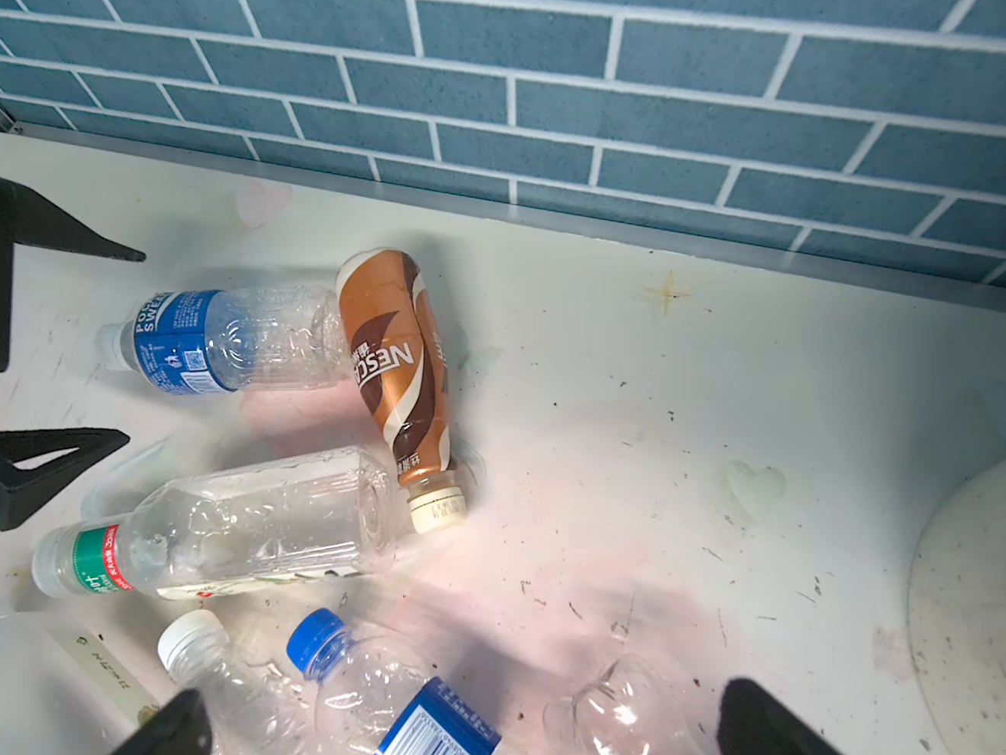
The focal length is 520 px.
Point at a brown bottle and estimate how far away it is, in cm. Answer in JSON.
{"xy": [392, 334], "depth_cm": 30.9}
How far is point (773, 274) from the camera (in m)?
0.363
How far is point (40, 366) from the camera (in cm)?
40.2
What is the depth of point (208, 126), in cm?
47.2
